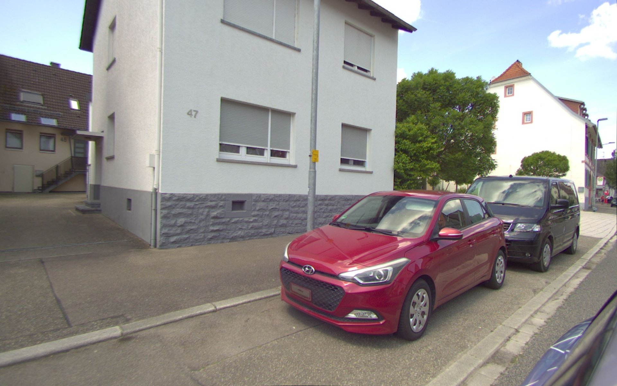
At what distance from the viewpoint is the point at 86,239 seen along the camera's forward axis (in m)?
7.08

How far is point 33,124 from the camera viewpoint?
21.0m

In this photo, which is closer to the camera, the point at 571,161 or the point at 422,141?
the point at 422,141

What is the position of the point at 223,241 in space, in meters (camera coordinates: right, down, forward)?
(-1.86, 1.15, 7.32)

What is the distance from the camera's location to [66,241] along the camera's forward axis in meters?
6.72

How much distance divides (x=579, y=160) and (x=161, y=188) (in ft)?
121

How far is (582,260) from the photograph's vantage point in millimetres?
7276

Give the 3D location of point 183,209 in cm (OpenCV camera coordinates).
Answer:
(-254, 40, 673)

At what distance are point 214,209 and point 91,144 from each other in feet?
29.9

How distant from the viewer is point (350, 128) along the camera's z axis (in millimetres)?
10218

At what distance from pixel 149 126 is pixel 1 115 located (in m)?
20.5

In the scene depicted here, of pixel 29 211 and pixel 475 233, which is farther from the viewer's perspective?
pixel 29 211

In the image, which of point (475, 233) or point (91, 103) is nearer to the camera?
point (475, 233)

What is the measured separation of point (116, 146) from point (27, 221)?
3220mm

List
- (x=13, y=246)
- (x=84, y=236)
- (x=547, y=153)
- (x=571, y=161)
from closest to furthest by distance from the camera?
(x=13, y=246) < (x=84, y=236) < (x=547, y=153) < (x=571, y=161)

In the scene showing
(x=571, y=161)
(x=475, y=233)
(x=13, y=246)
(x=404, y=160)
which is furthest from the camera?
(x=571, y=161)

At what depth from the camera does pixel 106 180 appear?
422 inches

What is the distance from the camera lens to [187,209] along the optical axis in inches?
268

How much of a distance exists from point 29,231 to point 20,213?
13.8 ft

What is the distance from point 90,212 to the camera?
10.9 meters

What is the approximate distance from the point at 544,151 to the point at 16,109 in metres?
39.5

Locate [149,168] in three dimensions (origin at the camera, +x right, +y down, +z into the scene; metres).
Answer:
(-3.46, -0.44, 7.13)

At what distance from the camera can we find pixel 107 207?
33.9ft
